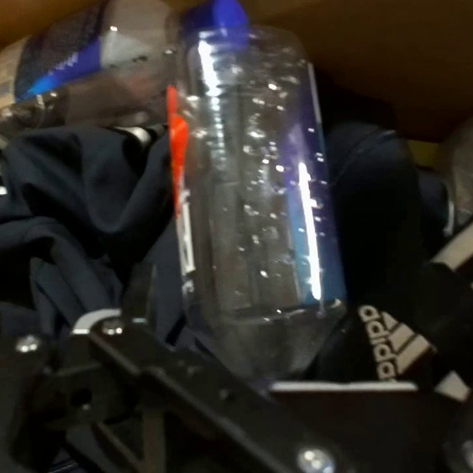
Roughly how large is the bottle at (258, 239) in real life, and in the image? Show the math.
Real size: about 15.3 cm
Edge pixels: (240, 27), (271, 378)
Size in pixels = sqrt((271 - 240)^2 + (378 - 27)^2) = 352 px
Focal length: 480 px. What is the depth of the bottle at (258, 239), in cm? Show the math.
Depth = focal length * real size / size in pixels = 480 * 15.3 / 352 = 20.9 cm
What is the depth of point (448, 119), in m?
0.31
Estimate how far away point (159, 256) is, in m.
0.24
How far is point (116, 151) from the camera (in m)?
0.26
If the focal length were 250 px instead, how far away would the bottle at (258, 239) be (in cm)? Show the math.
Depth = focal length * real size / size in pixels = 250 * 15.3 / 352 = 10.9 cm
